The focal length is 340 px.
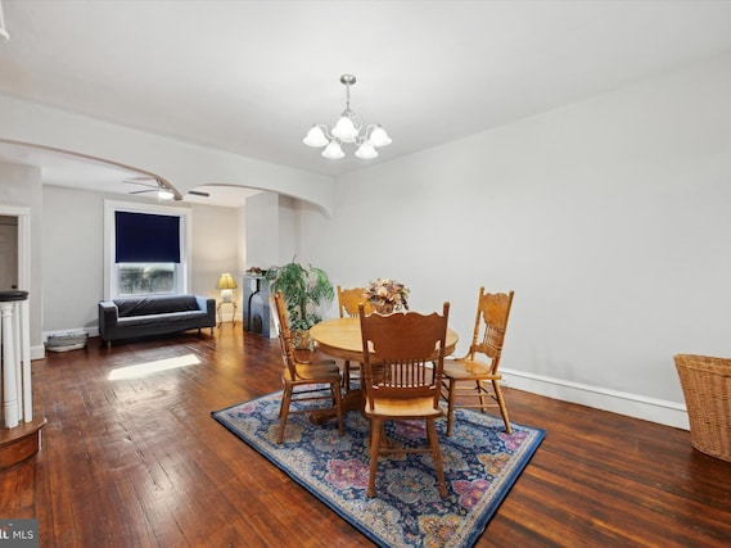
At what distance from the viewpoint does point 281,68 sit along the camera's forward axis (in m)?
2.42

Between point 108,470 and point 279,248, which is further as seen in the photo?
point 279,248

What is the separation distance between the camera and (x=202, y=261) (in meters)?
7.08

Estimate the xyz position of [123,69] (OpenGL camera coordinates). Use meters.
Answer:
(-1.76, 1.49, -2.43)

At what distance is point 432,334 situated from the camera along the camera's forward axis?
1853 millimetres

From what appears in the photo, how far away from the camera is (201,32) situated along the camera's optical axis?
80.8 inches

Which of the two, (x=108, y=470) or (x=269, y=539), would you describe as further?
(x=108, y=470)

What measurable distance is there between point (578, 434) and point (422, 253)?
239 centimetres

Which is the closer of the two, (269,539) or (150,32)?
(269,539)

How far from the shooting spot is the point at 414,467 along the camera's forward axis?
6.92 ft

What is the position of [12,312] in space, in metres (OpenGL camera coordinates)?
(-2.34, -0.26, -2.19)

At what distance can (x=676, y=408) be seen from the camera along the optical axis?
2.60 m

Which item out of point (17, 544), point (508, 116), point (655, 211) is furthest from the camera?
point (508, 116)

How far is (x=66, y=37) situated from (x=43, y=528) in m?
2.78

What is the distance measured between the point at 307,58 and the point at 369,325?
1.88m

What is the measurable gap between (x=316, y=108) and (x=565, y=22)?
1921mm

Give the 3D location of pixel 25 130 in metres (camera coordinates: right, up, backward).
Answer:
(-2.91, 1.23, -2.82)

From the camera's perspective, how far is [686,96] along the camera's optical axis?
8.40 feet

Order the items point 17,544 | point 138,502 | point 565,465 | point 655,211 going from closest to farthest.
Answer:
point 17,544
point 138,502
point 565,465
point 655,211

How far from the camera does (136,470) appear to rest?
6.80 ft

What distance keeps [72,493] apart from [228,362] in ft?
8.17

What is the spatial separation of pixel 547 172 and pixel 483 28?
1.63 meters

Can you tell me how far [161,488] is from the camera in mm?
1911
